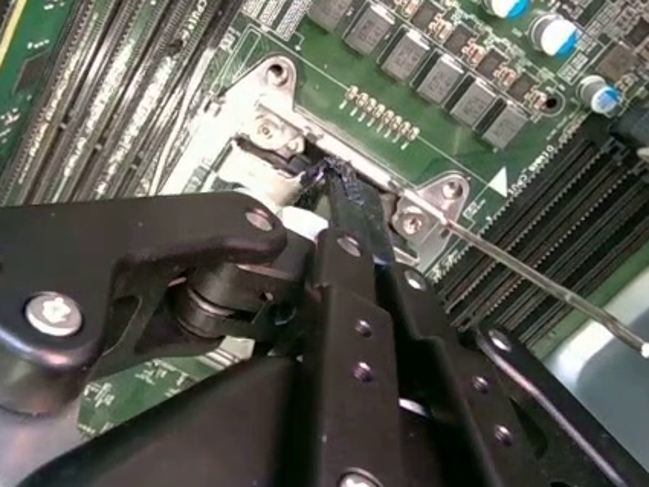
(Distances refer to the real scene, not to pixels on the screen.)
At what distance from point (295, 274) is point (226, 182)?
55 millimetres

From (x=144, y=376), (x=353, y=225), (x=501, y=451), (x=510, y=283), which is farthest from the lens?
(x=144, y=376)

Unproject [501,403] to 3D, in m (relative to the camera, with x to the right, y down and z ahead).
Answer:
(0.028, 0.025, 0.097)

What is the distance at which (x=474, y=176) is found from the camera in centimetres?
16.6

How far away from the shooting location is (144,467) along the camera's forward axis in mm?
63

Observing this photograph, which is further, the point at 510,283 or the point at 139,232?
the point at 510,283

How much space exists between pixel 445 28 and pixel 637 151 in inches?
2.21

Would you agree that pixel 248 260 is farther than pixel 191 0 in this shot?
No

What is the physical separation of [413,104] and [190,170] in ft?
0.202

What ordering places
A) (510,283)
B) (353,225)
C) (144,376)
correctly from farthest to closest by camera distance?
1. (144,376)
2. (510,283)
3. (353,225)

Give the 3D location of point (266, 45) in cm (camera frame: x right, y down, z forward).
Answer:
(-1.4, -4.9, 14.9)

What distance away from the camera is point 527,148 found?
162 millimetres

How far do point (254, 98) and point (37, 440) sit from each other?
106 mm

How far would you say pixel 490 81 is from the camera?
0.154 meters

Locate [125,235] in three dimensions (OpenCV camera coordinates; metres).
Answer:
(-0.030, -0.001, 0.092)

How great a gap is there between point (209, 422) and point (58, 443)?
0.058 ft

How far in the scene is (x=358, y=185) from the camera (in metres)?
0.159

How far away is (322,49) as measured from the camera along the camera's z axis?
149mm

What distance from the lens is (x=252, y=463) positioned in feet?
0.235

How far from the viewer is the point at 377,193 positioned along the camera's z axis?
0.164 m

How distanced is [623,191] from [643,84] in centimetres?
2.8

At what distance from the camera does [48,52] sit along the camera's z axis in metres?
0.139

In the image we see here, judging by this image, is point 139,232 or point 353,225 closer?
point 139,232
